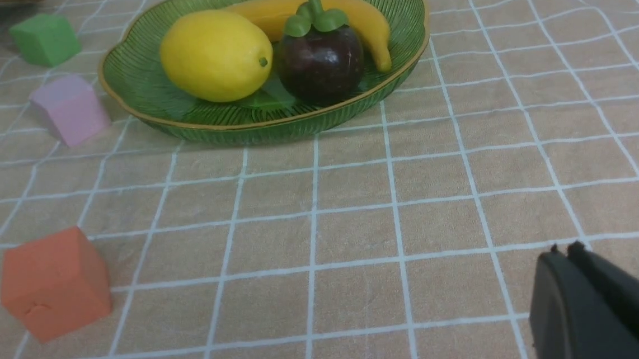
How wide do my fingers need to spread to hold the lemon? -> 3.1in
